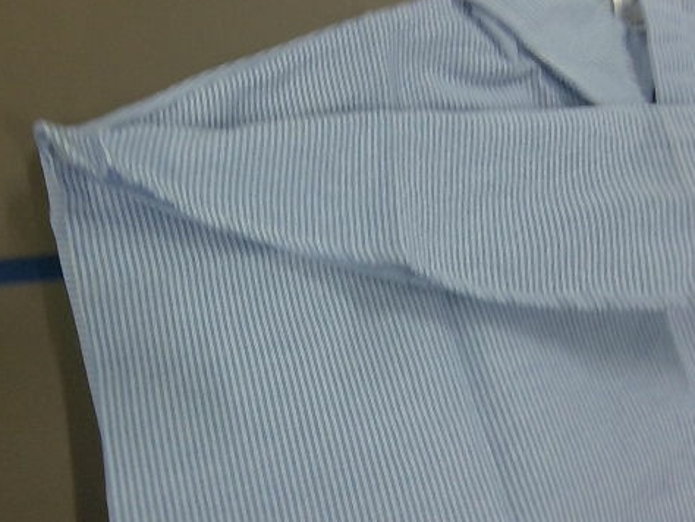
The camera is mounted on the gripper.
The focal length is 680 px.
1. So how far away from us is point (333,226) in this picture? In mm, please.
262 millimeters
2. For point (132,503) and point (637,348), whose distance to the camera is larger?
Point (637,348)
3. At what distance from the camera does point (314,453) appear? In mm, please.
239 millimeters
4. Has point (500,351) got more than 600 millimeters of space between it and the camera? Write 1 for yes and 0 for no.
0
5. distance from camera to point (27,428)? In mm, please.
229 millimeters
6. How far is point (469,292) away from point (637,348)? In mm, please.
82 millimeters
7. Can you tell how far point (469,292) is from the camera? In mm, please.
268 millimeters
